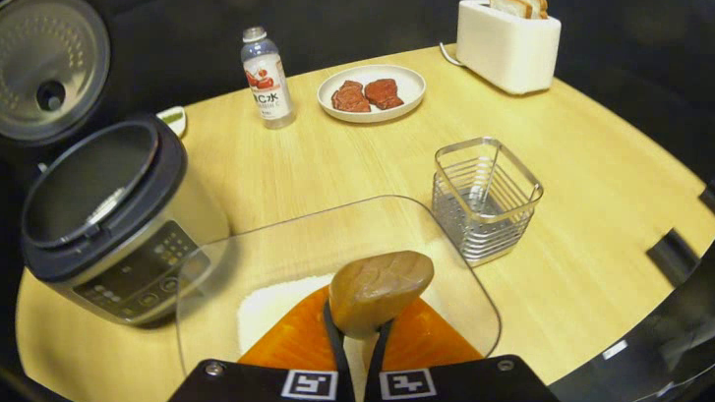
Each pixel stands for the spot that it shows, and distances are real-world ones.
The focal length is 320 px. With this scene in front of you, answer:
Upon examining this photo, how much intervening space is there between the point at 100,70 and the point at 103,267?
0.856ft

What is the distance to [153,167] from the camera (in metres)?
0.221

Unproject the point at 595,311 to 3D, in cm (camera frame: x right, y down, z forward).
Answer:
(22.6, 13.6, 22.5)

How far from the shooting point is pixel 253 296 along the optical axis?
29.0cm

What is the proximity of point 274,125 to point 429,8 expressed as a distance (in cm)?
50.2

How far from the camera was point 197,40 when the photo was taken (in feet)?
1.849

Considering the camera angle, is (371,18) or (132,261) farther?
(371,18)

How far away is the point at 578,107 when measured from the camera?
44.0cm

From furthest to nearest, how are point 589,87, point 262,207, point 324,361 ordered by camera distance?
point 589,87 → point 262,207 → point 324,361

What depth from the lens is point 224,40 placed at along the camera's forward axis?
22.96 inches

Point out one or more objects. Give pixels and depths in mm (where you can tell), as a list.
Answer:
- clear rice tray (315, 249)
- brown wooden spoon (381, 290): 104 mm
- wire chopstick holder (488, 198)

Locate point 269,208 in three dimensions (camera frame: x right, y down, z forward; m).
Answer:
(-0.112, 0.014, 0.398)

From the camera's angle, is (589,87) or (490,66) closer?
(490,66)

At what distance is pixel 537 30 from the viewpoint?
0.372m

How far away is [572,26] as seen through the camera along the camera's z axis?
1.947ft

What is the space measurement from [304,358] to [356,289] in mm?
33

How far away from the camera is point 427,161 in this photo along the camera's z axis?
415mm

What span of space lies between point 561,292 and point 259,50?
535 mm
